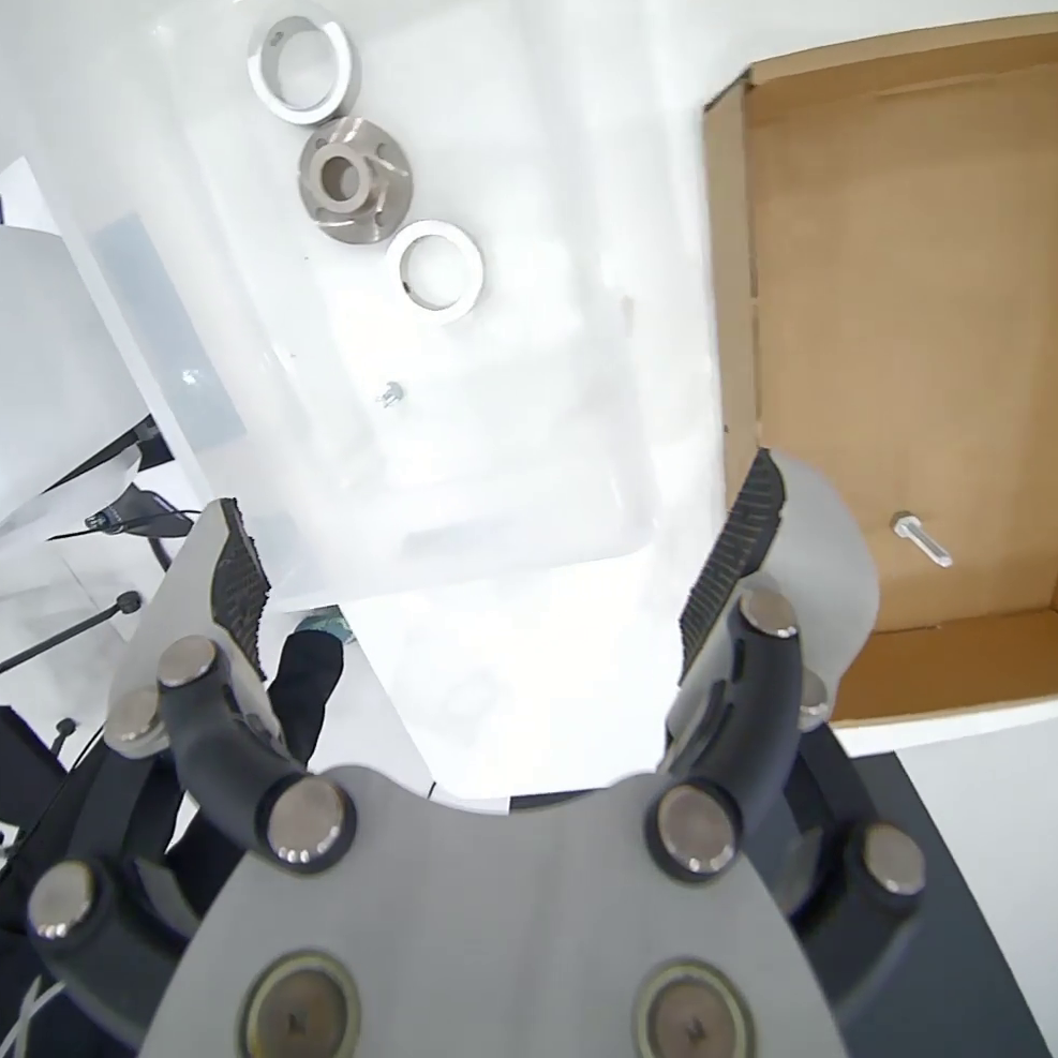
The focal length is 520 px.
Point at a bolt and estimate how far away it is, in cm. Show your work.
Position in the image: (924, 544)
Endpoints: (893, 515), (952, 559)
Apparent size = √((952 - 893)² + (559 - 515)²) = 74 px
Physical size ≈ 3.7 cm
Distance from the camera = focal length × physical size / apparent size = 520 × 3.7 / 74 = 26.0 cm
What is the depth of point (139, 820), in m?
0.07
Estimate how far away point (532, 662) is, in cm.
37.6
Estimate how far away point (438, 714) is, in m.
0.41
